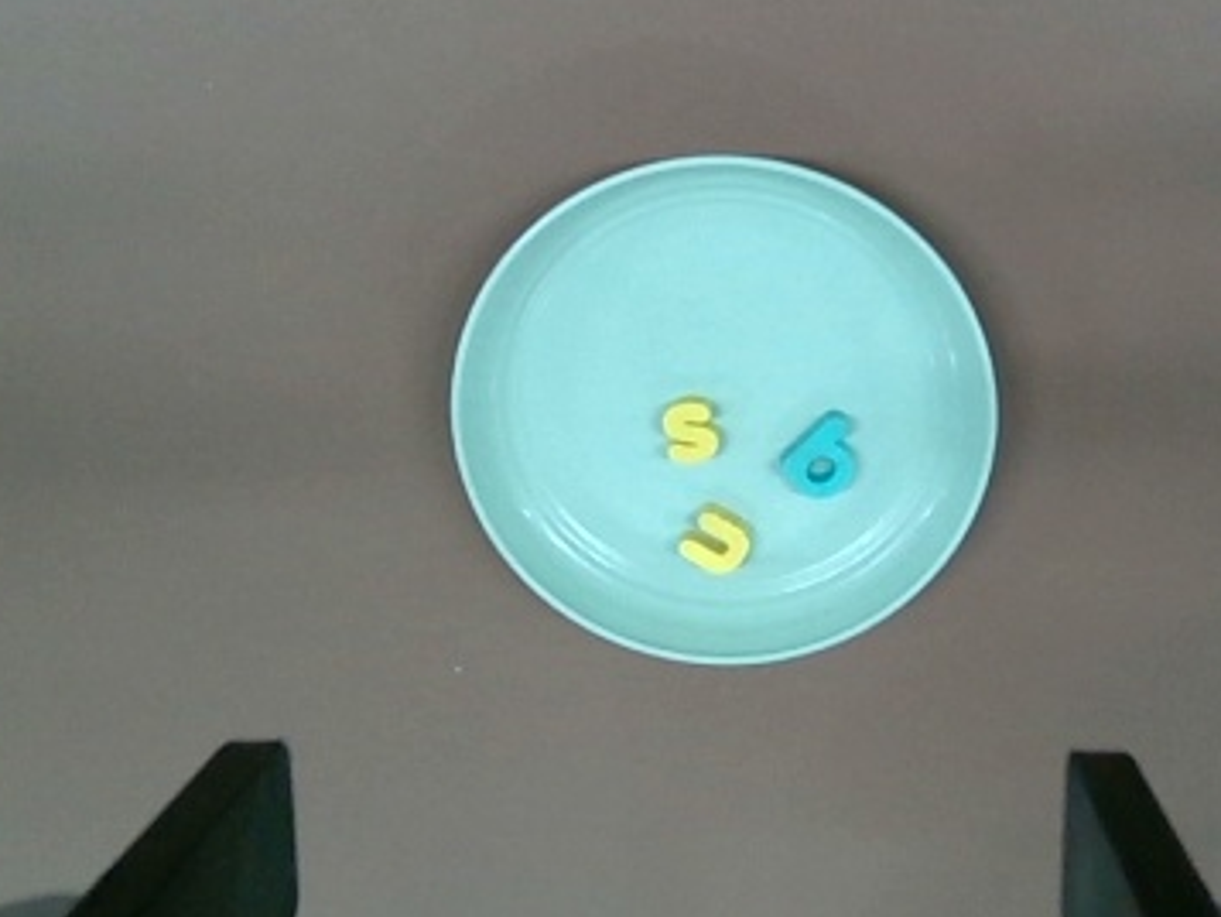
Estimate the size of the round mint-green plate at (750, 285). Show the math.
Actual size ≈ 19.7 cm
Edges: (453, 410), (996, 410)
Apparent size = 996 - 453 = 543 px
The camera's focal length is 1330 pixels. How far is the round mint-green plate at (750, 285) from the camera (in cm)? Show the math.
Distance = focal length × actual size / apparent size = 1330 × 19.7 / 543 = 48.3 cm
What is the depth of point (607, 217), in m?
0.472
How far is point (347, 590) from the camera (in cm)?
53.3
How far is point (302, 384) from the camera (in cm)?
50.7
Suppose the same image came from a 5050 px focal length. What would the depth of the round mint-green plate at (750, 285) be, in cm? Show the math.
Distance = focal length × actual size / apparent size = 5050 × 19.7 / 543 = 183.2 cm
